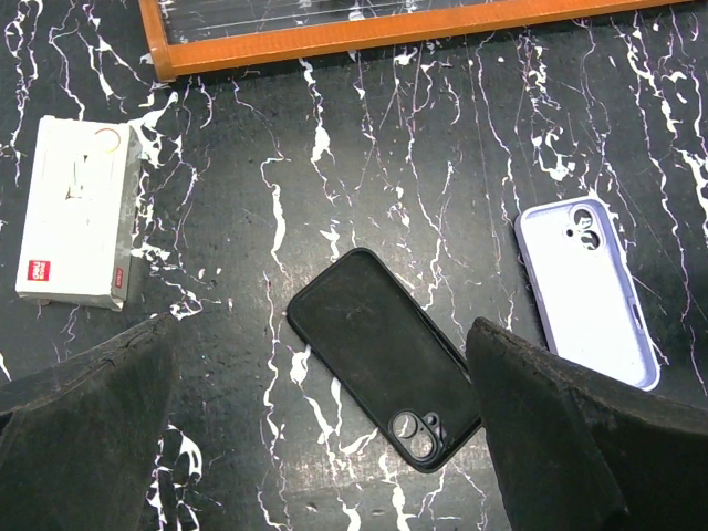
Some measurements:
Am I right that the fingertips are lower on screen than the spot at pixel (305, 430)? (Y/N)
N.
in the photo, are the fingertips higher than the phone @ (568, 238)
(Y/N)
N.
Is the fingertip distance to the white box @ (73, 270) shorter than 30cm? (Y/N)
Y.
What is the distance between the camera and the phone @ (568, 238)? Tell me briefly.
Maybe 36.6cm.
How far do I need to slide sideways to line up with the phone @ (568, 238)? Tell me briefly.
About 18.5cm to the right, I think.
